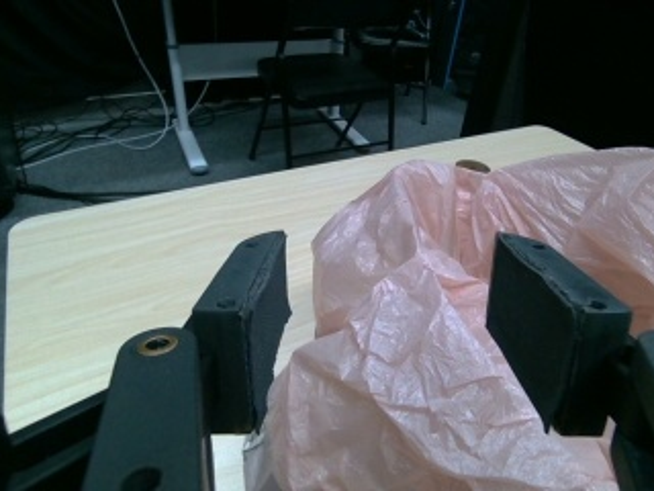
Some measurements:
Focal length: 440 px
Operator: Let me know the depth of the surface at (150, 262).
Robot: Roughly 41.6 cm from the viewpoint.
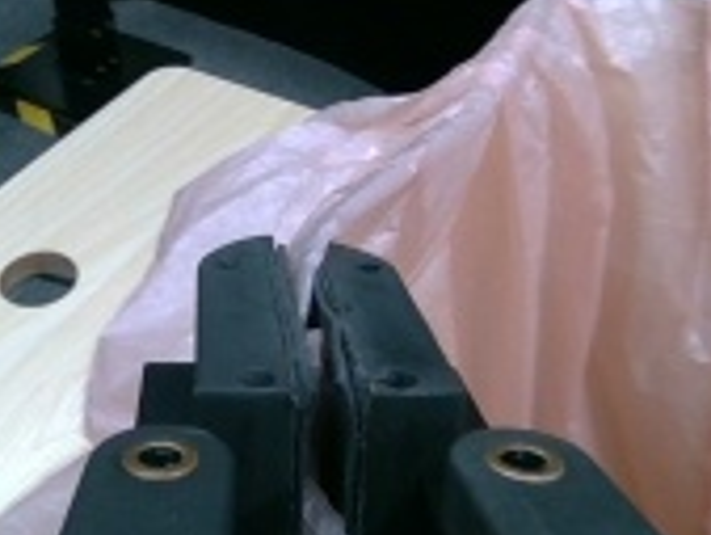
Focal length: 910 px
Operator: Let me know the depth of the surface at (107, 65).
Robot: Roughly 176.2 cm from the viewpoint.
